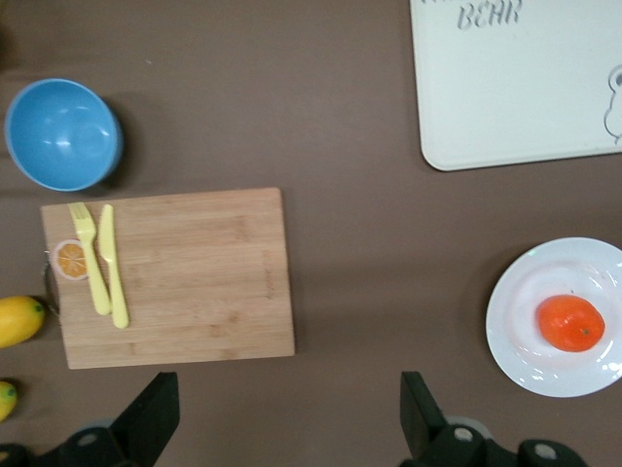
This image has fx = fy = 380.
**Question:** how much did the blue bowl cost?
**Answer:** can't tell from the photo

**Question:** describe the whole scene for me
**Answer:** a brown surface is seen from above, with a wooden cutting board holding a yellow fork and knife on the left, near a blue bowl and some yellow fruit. on the right there's a white plate with a round red-orange fruit on it, and a white tray-like item with the word "bear" is at the top. two black gripper fingers poke in from the bottom edge.

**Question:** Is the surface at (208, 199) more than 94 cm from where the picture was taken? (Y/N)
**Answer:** N.

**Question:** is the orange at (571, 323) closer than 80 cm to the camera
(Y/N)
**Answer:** Y.

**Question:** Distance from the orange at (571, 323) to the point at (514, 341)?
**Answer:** 7.9 cm.

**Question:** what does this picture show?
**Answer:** it's a top-down view of a brown tabletop with a few kitchen items and some fruit, with a robot gripper's black fingers at the bottom.

